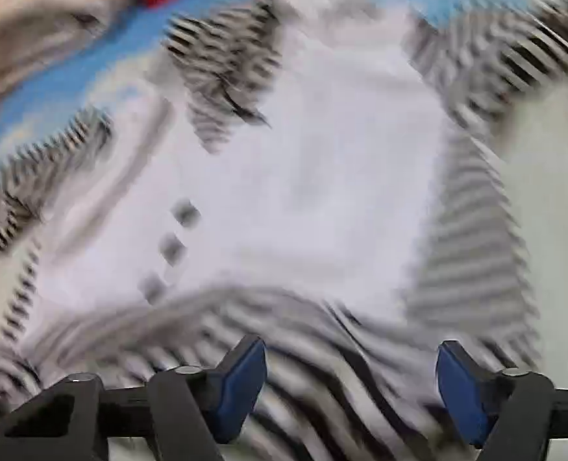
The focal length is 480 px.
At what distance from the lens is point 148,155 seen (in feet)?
1.90

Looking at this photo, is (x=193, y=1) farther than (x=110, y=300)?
Yes

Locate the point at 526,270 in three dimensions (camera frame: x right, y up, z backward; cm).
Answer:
(15.5, -2.6, -28.5)

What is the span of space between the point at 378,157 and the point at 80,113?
631mm

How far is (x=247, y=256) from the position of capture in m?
0.38

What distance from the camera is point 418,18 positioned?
507 millimetres

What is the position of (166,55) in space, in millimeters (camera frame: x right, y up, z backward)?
(-176, 252, -662)

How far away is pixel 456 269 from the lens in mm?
296

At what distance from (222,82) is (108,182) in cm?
19.3

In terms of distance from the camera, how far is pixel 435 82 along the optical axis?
16.82 inches

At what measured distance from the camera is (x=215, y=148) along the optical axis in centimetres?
52.2

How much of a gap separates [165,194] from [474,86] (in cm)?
33.0

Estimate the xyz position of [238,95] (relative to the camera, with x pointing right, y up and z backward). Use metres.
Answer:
(-0.057, 0.162, -0.572)

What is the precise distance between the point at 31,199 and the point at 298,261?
0.46m

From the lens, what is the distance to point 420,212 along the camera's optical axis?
33.0 cm

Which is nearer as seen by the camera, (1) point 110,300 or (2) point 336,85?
(1) point 110,300

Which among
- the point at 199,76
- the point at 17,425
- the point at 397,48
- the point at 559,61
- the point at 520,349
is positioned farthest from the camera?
the point at 199,76

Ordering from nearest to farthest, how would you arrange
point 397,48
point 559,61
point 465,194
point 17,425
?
point 17,425 → point 465,194 → point 559,61 → point 397,48

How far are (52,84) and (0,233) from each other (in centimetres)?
56.5

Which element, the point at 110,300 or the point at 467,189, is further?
the point at 110,300

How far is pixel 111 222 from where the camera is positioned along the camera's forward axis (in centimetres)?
52.5

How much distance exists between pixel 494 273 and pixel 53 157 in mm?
598

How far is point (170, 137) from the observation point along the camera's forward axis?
58.3 centimetres
